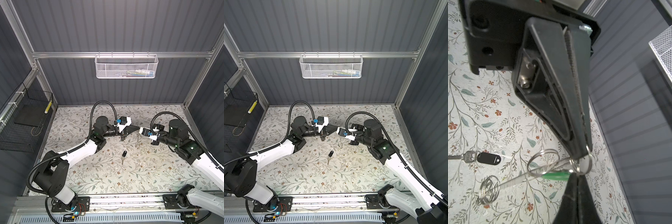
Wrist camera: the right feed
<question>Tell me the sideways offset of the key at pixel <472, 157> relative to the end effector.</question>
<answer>About 23.1 cm left.</answer>
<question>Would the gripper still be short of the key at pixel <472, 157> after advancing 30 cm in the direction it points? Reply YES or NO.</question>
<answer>NO.</answer>
